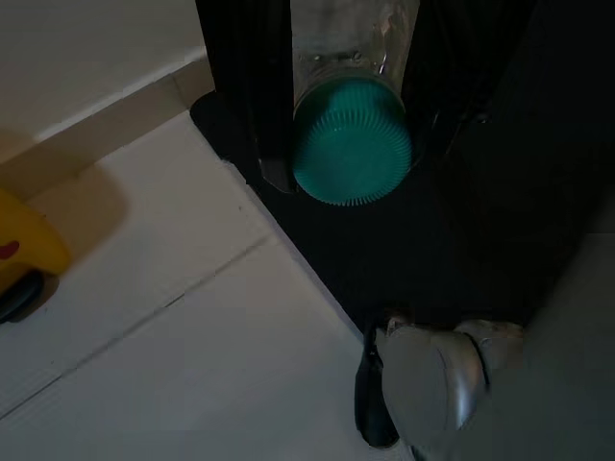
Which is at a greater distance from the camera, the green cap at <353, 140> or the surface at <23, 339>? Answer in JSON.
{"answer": "surface at <23, 339>"}

